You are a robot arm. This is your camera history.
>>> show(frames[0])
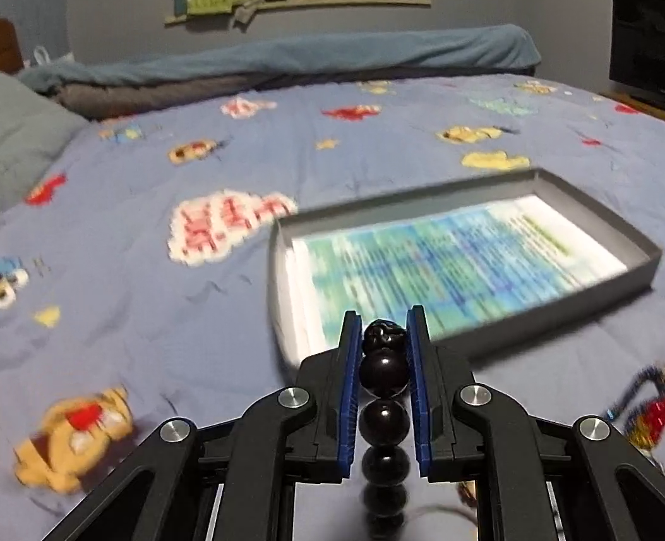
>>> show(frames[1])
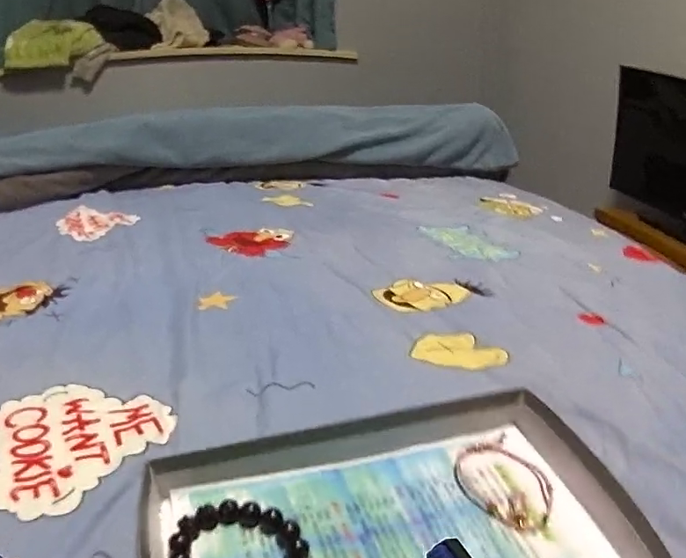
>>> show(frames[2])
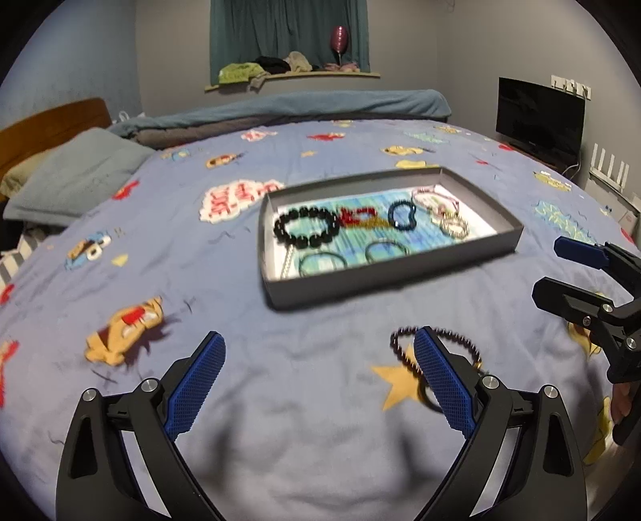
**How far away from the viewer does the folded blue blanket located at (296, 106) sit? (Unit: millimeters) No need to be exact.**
1001 mm

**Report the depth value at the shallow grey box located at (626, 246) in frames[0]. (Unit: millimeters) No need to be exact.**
270 mm

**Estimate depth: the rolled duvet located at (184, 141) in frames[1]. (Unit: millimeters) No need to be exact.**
1125 mm

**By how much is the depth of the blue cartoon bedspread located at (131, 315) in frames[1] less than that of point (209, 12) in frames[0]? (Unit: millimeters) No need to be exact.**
1195 mm

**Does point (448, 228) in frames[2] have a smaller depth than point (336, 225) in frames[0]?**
yep

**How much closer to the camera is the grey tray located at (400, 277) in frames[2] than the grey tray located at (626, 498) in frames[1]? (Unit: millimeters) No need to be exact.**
87 mm

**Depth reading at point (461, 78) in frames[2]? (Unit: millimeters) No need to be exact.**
1492 mm

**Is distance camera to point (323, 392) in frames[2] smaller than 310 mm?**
yep

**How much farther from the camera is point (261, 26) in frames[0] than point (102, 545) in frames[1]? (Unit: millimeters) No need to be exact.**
1643 mm

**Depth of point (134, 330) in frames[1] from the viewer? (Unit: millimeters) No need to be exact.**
533 mm

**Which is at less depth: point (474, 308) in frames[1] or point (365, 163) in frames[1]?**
point (474, 308) in frames[1]

